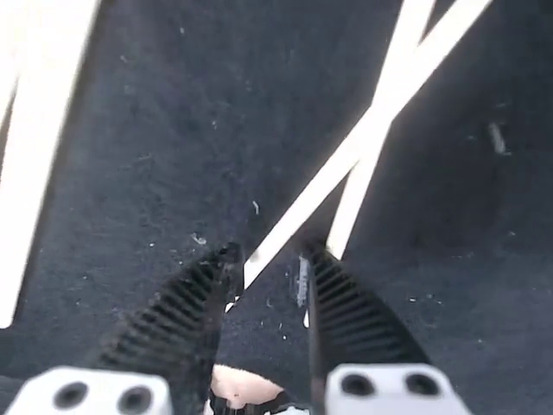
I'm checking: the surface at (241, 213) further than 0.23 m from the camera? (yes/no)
No

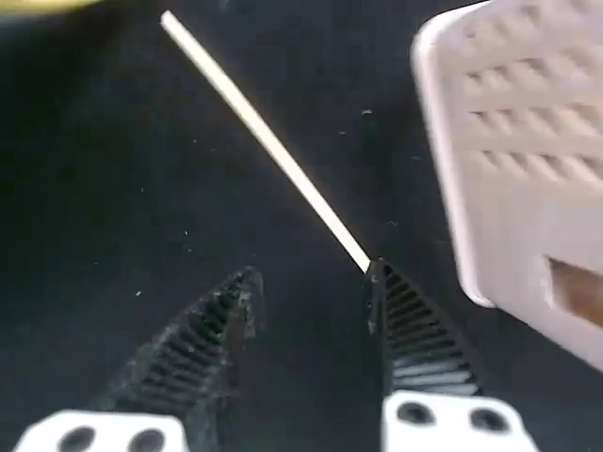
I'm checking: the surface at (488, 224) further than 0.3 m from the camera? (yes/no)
No

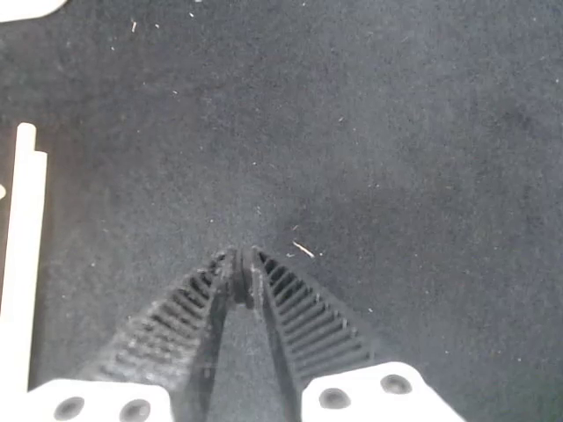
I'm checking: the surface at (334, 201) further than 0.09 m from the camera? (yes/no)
Yes

